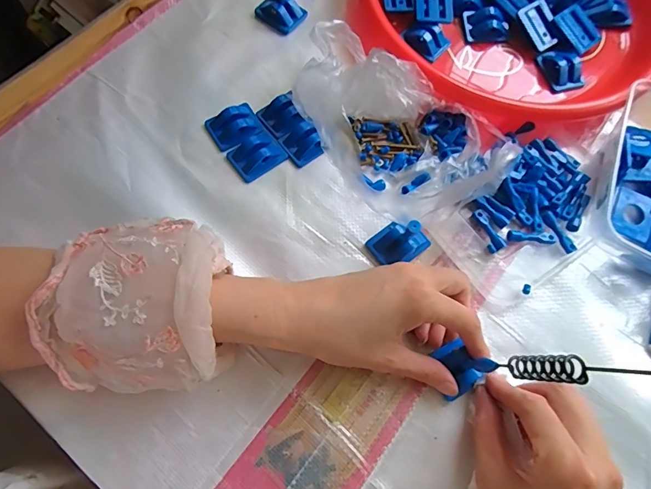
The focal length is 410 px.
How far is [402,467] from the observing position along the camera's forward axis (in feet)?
0.941

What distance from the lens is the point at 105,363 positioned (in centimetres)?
23.2

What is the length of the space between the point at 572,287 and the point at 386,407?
0.179 metres

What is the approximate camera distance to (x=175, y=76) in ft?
1.239

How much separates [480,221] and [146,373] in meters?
0.278

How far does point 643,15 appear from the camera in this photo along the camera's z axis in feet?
1.464

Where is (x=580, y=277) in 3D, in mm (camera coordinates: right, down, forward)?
(206, 27, 355)

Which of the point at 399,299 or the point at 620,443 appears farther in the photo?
the point at 620,443

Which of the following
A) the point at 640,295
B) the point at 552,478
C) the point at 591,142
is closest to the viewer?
the point at 552,478

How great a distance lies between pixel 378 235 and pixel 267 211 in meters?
0.093

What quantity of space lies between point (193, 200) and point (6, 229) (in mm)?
150

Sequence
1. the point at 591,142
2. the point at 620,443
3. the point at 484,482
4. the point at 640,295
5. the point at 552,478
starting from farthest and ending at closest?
1. the point at 591,142
2. the point at 640,295
3. the point at 620,443
4. the point at 484,482
5. the point at 552,478

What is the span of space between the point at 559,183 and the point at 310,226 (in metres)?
0.215

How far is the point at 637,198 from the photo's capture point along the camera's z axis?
1.244 ft

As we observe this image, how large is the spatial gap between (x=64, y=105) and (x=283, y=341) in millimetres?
293

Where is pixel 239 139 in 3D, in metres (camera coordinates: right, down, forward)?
(-0.075, -0.091, 0.353)

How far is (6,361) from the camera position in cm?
24.6

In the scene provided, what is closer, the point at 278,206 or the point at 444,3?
the point at 278,206

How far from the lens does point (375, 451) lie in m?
0.287

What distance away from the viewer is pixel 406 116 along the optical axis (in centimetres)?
37.2

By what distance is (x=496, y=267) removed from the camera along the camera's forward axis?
0.348 metres

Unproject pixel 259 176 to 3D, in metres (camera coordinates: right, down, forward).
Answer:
(-0.058, -0.058, 0.354)

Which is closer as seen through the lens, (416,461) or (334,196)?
(416,461)
